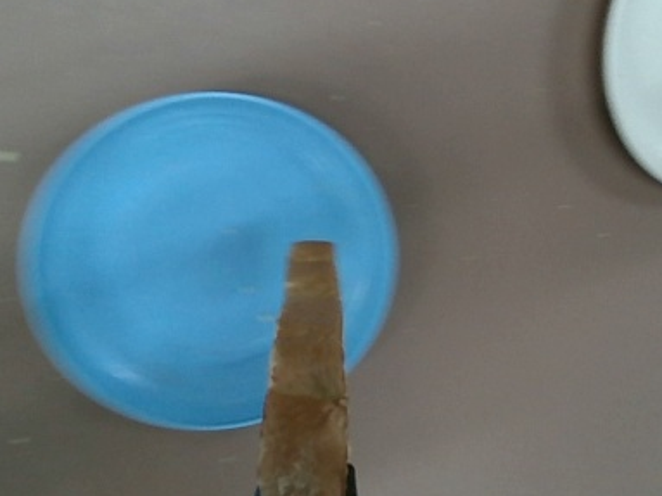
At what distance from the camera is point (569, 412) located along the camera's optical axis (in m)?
0.491

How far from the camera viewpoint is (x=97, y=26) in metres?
0.348

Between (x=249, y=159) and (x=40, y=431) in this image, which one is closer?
(x=249, y=159)

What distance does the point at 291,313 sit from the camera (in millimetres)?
180

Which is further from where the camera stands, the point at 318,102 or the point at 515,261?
the point at 515,261

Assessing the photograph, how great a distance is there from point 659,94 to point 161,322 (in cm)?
33.4

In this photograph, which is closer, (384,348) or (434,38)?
(434,38)

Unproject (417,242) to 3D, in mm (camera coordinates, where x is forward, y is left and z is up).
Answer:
(423, -55, 3)

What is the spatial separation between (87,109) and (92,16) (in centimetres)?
4.8

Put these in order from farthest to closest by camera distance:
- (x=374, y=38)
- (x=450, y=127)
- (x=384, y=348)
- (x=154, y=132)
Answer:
(x=384, y=348)
(x=450, y=127)
(x=374, y=38)
(x=154, y=132)

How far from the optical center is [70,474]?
0.424 m

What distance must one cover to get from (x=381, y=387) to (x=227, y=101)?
21.6 cm

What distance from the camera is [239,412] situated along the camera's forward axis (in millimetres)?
415

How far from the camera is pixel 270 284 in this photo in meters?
0.402

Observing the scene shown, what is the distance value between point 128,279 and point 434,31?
0.225 m

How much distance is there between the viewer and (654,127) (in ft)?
1.361

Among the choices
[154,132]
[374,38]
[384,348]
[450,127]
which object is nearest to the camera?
[154,132]

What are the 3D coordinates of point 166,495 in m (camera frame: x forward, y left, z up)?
(0.443, 0.108, -0.163)

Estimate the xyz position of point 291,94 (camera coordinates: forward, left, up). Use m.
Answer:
(0.379, 0.022, 0.087)

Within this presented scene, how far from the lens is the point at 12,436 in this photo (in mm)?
408

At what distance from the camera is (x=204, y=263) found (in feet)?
1.283

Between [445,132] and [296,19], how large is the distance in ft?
0.361

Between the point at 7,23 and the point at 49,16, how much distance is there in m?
0.020
